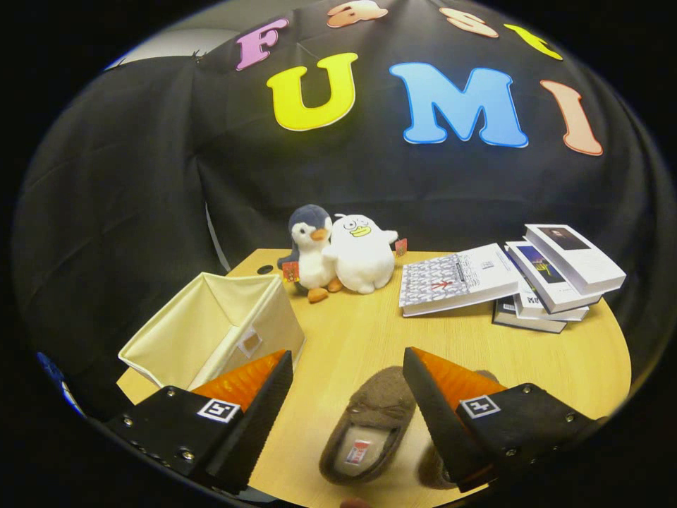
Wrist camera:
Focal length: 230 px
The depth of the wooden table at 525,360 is 9.9 inches.
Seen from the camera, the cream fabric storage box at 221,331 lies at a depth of 16.5 inches.
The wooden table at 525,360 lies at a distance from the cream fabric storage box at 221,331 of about 23.1 inches.
